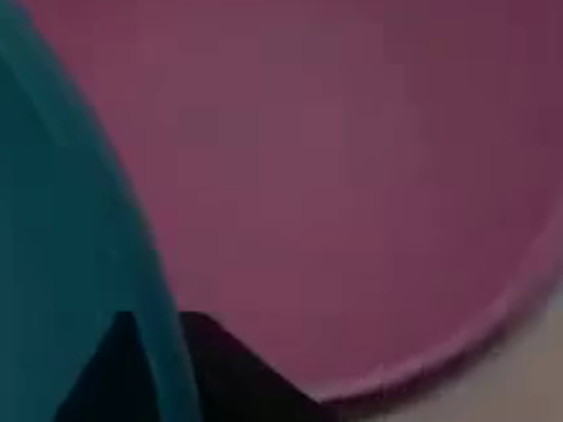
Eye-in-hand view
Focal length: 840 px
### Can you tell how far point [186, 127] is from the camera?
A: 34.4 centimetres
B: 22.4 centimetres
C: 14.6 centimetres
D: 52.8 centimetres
B

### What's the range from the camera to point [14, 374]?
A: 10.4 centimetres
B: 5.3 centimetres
A

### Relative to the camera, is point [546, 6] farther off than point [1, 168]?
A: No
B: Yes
B

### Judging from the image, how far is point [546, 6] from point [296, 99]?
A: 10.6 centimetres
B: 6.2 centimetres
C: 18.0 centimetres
B

